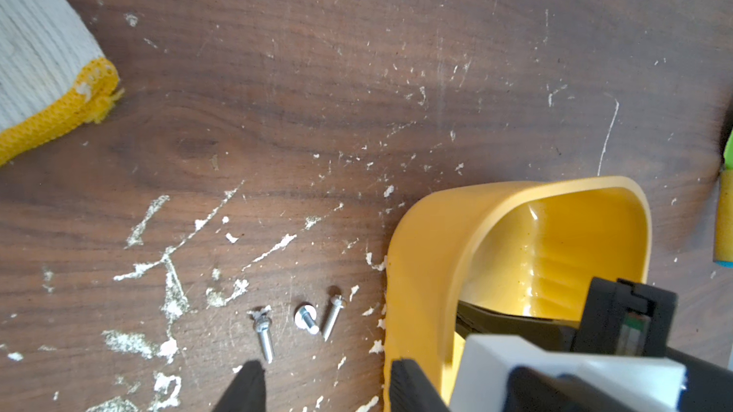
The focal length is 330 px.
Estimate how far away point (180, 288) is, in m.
0.155
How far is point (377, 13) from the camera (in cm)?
17.5
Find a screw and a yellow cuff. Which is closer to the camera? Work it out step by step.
Screw: at (335, 299), depth ≈ 18.4 cm
Yellow cuff: at (88, 102), depth ≈ 12.2 cm
Comparison: 12.2 < 18.4
Closer to the camera: yellow cuff
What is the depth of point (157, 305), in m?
0.151
